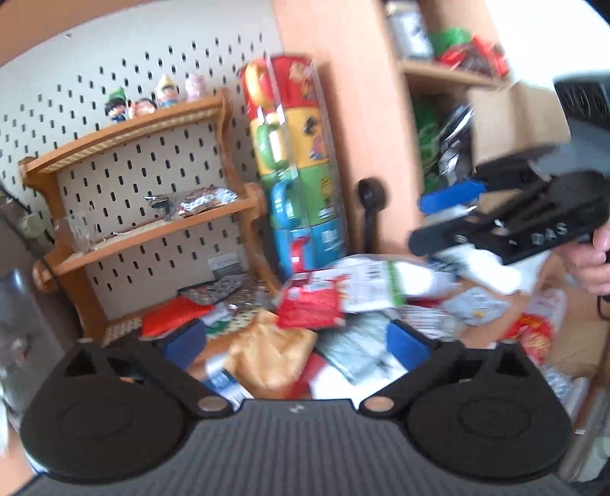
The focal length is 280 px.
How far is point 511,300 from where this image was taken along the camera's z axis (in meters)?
0.29

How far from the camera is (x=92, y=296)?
366 millimetres

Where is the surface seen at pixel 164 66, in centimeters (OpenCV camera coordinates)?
(-21.3, -29.9, 33.8)

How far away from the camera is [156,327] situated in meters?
0.35

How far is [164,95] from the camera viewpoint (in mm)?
310

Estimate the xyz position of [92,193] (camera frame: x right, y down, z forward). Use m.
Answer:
(-0.314, -0.093, 0.339)

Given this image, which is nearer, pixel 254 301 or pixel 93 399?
pixel 93 399

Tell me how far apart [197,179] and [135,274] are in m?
0.18

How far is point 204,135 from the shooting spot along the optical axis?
0.40 meters

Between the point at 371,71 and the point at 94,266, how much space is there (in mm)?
476

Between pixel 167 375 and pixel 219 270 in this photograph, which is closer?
pixel 167 375

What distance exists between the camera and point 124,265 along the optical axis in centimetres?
38.7

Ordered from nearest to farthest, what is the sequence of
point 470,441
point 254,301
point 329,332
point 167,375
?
1. point 470,441
2. point 167,375
3. point 329,332
4. point 254,301

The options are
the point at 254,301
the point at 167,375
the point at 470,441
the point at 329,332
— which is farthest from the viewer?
the point at 254,301

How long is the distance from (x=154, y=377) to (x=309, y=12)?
0.46 meters

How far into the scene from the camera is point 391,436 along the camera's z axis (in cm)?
4.8

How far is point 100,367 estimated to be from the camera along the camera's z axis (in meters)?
0.06

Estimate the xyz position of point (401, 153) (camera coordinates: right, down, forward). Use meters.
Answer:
(0.114, -0.113, 0.288)

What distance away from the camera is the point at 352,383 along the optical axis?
0.707ft

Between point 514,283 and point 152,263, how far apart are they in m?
0.52

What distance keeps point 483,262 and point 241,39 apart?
1.696 feet

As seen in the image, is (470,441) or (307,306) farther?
(307,306)

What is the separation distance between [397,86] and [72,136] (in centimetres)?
45.3
